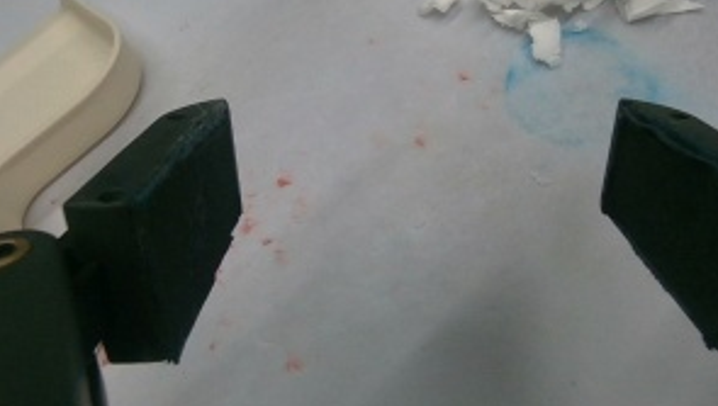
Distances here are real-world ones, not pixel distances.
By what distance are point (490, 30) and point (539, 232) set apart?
82 millimetres

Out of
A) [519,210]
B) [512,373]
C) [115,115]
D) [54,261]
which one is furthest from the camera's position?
[115,115]

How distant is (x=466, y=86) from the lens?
17.2 cm

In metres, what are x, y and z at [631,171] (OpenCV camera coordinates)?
(0.051, -0.006, 0.095)

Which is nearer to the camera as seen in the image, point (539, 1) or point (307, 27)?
point (539, 1)

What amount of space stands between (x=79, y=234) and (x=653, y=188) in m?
0.091

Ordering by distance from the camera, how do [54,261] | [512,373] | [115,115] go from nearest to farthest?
[54,261] < [512,373] < [115,115]

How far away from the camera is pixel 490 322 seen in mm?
131

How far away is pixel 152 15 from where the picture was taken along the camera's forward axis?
0.804 ft

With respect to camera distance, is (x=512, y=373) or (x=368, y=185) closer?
(x=512, y=373)

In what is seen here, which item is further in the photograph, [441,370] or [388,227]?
[388,227]

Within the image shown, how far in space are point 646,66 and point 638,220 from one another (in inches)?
3.38

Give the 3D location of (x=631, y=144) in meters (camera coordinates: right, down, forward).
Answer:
(0.051, -0.011, 0.094)

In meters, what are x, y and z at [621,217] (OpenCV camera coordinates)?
(0.052, 0.003, 0.101)

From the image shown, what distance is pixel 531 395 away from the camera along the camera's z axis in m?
0.120

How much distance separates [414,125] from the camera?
0.170 metres

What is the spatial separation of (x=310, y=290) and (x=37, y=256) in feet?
0.274

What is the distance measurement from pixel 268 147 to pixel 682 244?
0.131m

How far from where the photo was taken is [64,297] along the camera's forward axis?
6.5cm

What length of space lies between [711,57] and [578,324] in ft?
0.316

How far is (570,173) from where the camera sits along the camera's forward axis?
0.145m

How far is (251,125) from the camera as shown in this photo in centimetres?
19.0

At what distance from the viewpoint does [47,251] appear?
2.90 inches
